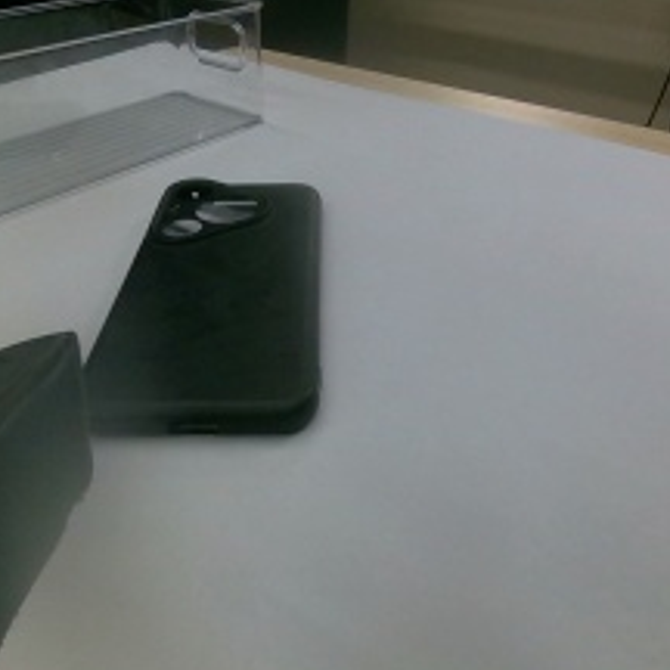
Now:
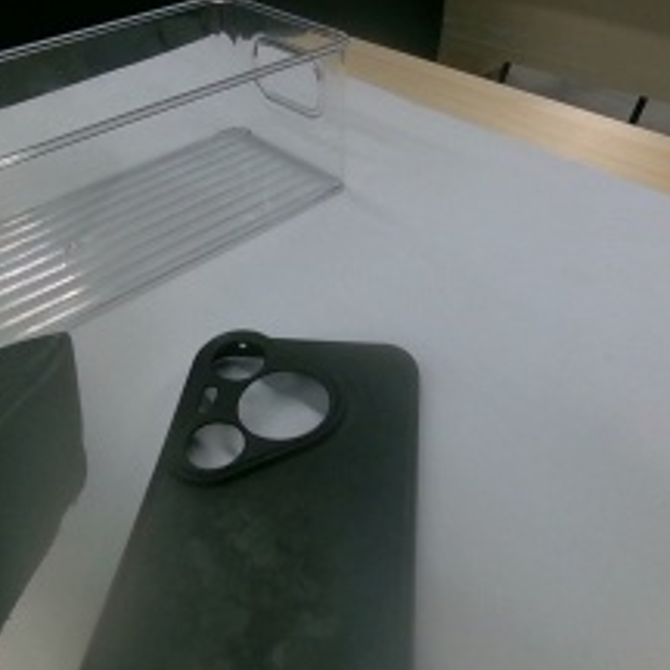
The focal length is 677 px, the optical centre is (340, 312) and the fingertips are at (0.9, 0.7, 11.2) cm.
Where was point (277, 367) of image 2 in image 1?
[222, 198]
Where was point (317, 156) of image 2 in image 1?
[241, 101]
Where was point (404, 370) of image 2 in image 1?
[310, 193]
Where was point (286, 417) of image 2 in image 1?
[229, 214]
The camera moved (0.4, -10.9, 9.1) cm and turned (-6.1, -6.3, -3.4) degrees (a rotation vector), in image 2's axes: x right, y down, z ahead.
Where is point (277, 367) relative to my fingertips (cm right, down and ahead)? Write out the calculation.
Match in image 1: (222, 198)
Lens distortion: small
With the camera's turn undone = (222, 198) rotated by (6.1, 6.3, 3.4) degrees = (305, 119)
Parallax in y = 119 − 367 = -248 px
Pixels from centre = 119 − 312 = -193 px
Depth = (focal length × move down − pixels from centre × move ahead) ÷ parallax = (677 × (-10.9) − (-193) × 9.1) ÷ (-248) = (-7379.3 − (-1756.3)) ÷ (-248) = -5623 ÷ (-248) = 22.7 cm
Right of the camera = (x − centre x) × depth ÷ focal length = (277 − 340) × 22.7 ÷ 677 = -2.1 cm
Down from the camera = (y − centre y) × depth ÷ focal length = (367 − 312) × 22.7 ÷ 677 = 1.8 cm
From the fingertips = (right, down, depth) − fingertips = (-2.1, 1.8, 22.7) − (0.9, 0.7, 11.2) = (-3.0, 1.1, 11.5) cm
Between the fingers? no
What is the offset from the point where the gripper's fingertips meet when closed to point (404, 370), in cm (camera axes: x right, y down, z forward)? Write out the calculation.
Match in image 1: (310, 193)
Lens distortion: small
With the camera's turn undone = (310, 193) rotated by (6.1, 6.3, 3.4) degrees = (394, 117)
Parallax in y = 117 − 370 = -253 px
Pixels from centre = 117 − 312 = -195 px
Depth = (focal length × move down − pixels from centre × move ahead) ÷ parallax = (677 × (-10.9) − (-195) × 9.1) ÷ (-253) = (-7379.3 − (-1774.5)) ÷ (-253) = -5604.8 ÷ (-253) = 22.2 cm
Right of the camera = (x − centre x) × depth ÷ focal length = (404 − 340) × 22.2 ÷ 677 = 2.1 cm
Down from the camera = (y − centre y) × depth ÷ focal length = (370 − 312) × 22.2 ÷ 677 = 1.9 cm
From the fingertips = (right, down, depth) − fingertips = (2.1, 1.9, 22.2) − (0.9, 0.7, 11.2) = (1.2, 1.2, 11.0) cm
Between the fingers? no
